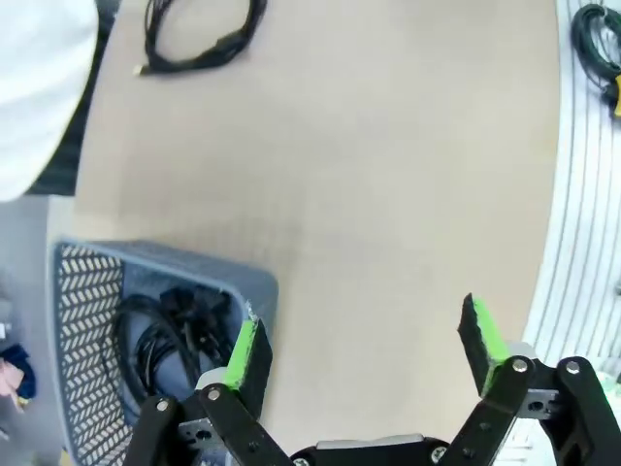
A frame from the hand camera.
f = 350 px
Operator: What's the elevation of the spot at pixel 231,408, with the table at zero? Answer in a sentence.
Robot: Its height is 27.9 cm.
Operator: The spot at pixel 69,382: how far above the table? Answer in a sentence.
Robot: It's 10.5 cm up.
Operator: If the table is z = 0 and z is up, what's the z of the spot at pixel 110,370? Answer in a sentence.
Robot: Its height is 3.0 cm.
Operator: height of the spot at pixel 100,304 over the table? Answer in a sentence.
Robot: It's 4.6 cm up.
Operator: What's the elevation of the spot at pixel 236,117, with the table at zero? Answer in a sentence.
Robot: Its height is 0.0 cm.
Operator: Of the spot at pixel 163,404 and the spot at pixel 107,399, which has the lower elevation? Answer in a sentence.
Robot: It's the spot at pixel 107,399.
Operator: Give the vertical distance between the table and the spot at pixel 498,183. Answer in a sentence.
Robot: Its height is 0.0 cm.
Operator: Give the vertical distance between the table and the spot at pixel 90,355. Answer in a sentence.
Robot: It's 6.5 cm up.
